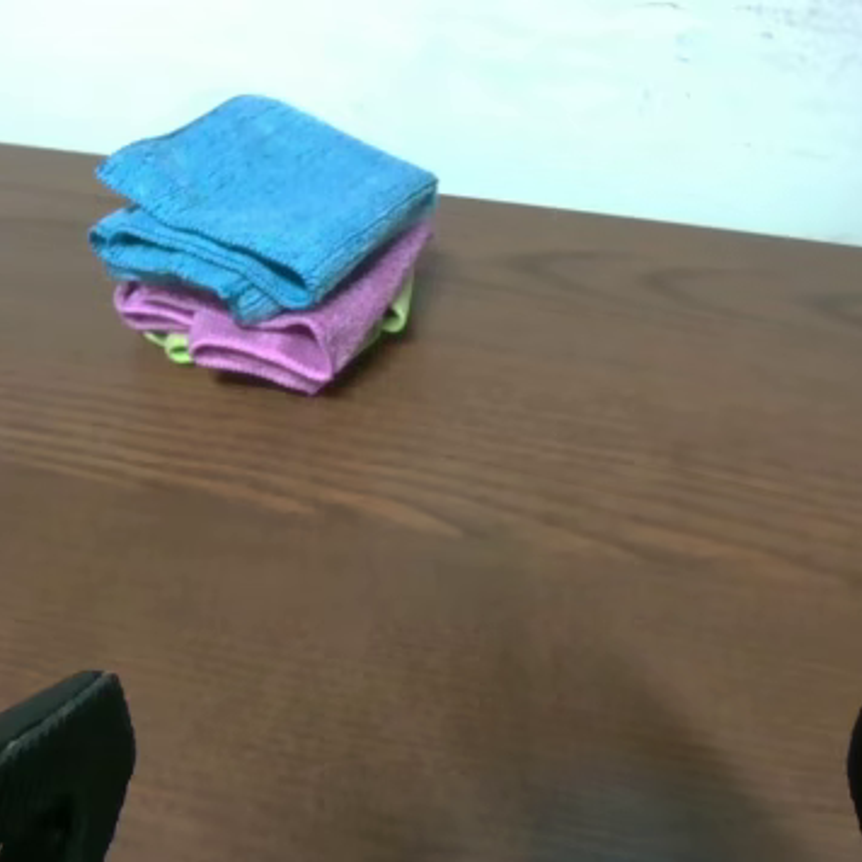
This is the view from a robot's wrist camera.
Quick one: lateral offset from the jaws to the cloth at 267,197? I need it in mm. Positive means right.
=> -105
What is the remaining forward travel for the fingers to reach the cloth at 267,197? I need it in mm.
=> 317
